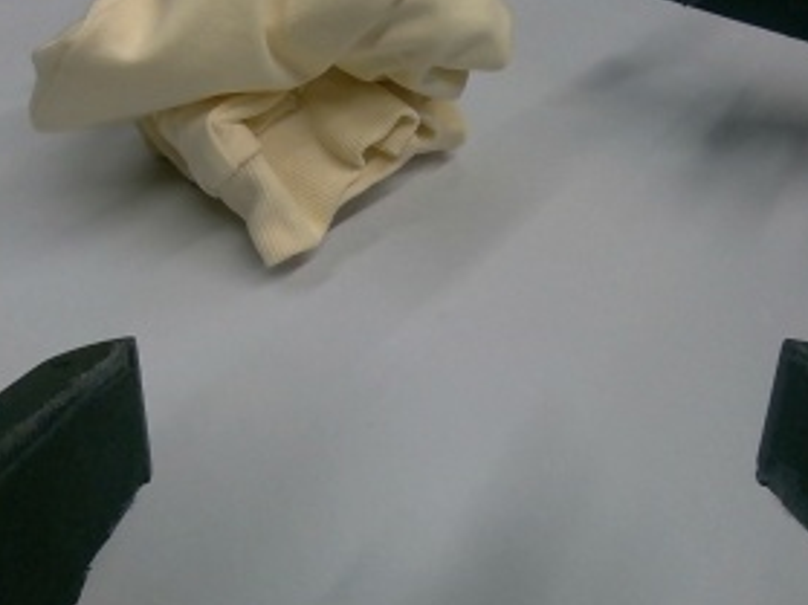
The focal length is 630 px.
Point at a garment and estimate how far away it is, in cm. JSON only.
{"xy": [276, 82], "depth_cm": 19.4}
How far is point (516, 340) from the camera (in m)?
0.211
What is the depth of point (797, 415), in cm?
8.0
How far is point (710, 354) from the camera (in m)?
0.219
